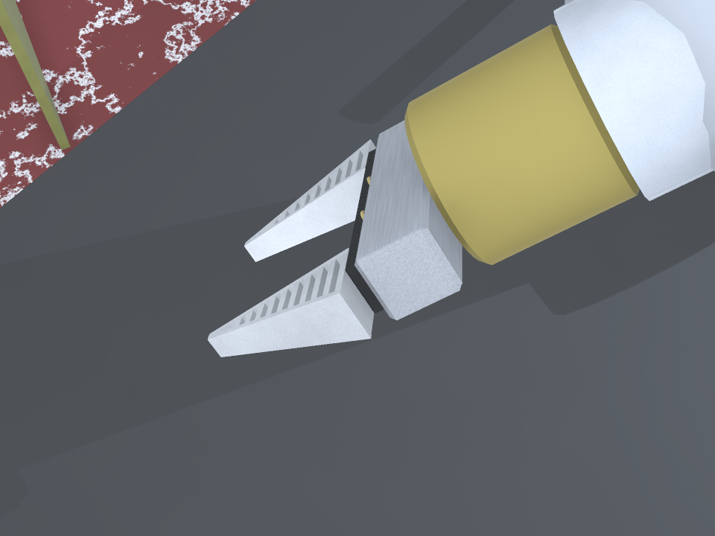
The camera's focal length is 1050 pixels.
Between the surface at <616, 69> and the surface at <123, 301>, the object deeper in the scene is the surface at <123, 301>.
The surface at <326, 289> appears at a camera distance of 0.380 m.
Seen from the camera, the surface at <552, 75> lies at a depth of 0.376 m.
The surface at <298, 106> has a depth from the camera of 0.867 m.
